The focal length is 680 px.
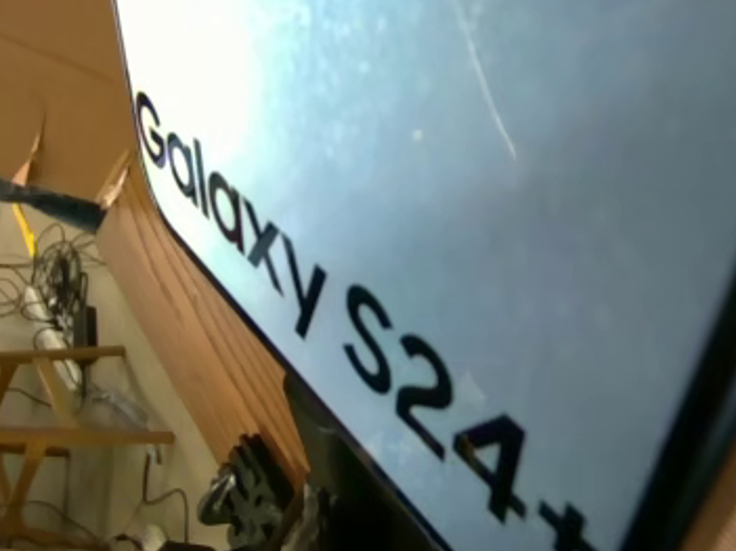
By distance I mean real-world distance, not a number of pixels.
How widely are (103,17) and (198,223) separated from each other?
2.450 feet

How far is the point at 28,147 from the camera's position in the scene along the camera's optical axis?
761 millimetres

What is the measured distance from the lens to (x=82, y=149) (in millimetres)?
799

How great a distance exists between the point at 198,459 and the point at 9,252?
1.81 meters

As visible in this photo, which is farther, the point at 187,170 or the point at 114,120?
the point at 114,120

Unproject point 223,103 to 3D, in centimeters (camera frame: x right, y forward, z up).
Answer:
(-1.3, 6.3, 1.6)

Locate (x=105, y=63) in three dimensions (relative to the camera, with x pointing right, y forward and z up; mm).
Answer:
(-291, 754, 236)

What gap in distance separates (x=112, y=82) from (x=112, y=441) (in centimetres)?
154.3

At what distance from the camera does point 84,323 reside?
262.3 centimetres

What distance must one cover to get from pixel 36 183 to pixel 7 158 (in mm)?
47

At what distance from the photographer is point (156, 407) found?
220.9 cm

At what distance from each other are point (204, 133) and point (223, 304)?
615 millimetres

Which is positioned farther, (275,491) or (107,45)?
(107,45)

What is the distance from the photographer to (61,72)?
2.406 feet

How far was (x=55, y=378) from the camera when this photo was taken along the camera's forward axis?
2317mm

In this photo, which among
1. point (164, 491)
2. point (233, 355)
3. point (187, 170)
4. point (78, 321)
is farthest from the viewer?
point (78, 321)

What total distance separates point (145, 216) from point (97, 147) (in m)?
0.10

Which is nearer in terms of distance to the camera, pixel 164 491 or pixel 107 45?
pixel 107 45

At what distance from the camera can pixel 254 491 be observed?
0.55 m

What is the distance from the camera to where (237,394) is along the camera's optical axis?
63.3 centimetres

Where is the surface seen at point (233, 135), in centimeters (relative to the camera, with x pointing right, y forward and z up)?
(-1.2, 6.3, 1.3)

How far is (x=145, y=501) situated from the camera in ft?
6.89

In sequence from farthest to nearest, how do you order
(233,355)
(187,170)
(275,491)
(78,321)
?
(78,321) > (233,355) > (275,491) > (187,170)
